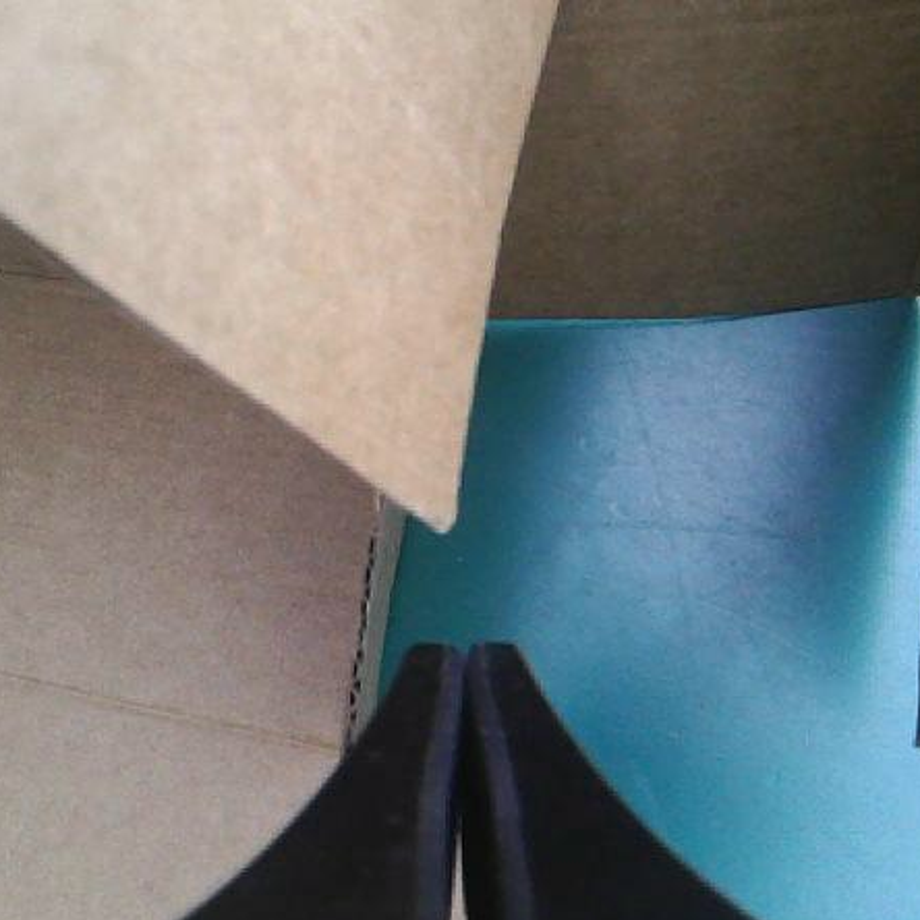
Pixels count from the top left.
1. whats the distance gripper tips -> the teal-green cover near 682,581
11.2cm.
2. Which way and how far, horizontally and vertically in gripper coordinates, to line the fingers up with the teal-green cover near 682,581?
4.9cm right, 3.3cm down.
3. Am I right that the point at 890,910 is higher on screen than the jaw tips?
No.
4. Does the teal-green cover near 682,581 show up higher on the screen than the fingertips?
Yes.
